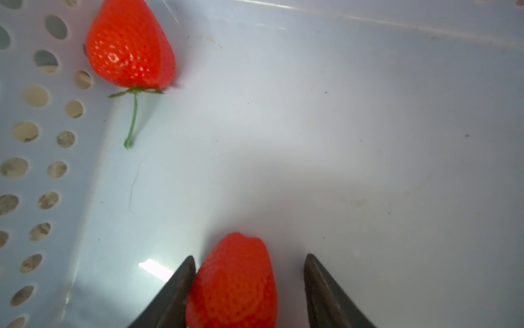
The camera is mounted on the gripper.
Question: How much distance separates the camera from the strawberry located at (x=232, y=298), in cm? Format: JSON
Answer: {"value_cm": 7}

